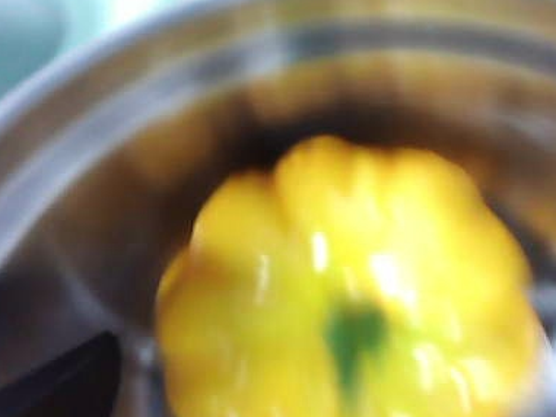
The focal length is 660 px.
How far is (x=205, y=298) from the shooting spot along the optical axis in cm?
11.8

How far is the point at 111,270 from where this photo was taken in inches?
4.63

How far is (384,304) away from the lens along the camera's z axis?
0.11 metres

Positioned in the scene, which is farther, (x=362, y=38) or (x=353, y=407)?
(x=353, y=407)

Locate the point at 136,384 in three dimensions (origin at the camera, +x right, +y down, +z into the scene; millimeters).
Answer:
(-30, 37, 145)

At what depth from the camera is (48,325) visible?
0.12m

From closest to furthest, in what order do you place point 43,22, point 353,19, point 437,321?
point 353,19
point 437,321
point 43,22

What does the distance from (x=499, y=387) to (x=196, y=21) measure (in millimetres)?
80

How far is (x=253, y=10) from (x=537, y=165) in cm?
5.7

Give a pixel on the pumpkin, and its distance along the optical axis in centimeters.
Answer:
[349, 416], 11.5 centimeters

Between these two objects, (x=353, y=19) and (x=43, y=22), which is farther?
(x=43, y=22)

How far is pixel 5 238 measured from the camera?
0.10m

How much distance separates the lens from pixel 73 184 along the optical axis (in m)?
0.10

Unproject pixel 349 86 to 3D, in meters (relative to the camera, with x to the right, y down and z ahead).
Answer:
(0.011, -0.020, 0.104)

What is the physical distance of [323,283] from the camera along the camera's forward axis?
0.377 ft

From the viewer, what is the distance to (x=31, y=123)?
0.09 metres

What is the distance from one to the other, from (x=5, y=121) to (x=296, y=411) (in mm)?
67

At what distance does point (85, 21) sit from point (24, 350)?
6.8 centimetres
